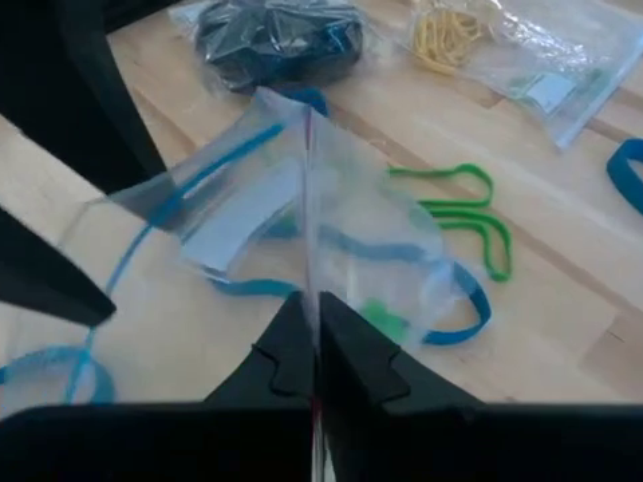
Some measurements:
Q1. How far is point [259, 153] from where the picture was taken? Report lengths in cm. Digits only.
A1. 30.3

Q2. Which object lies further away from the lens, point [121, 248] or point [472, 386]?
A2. point [121, 248]

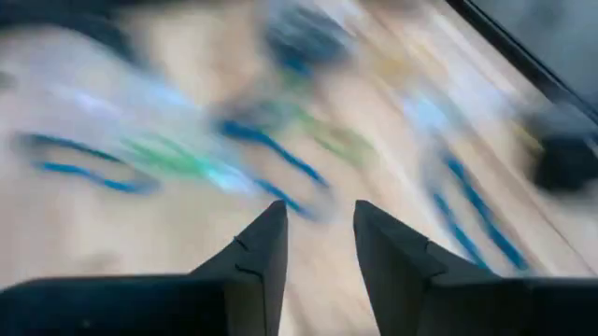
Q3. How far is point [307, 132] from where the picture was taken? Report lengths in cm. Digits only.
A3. 38.1

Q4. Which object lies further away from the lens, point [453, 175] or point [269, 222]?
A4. point [453, 175]

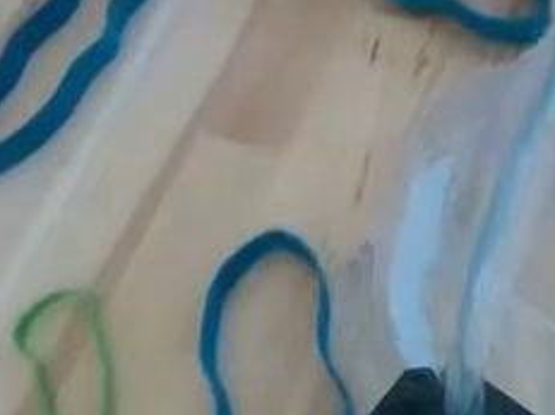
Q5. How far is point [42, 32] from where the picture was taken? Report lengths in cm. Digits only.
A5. 40.0

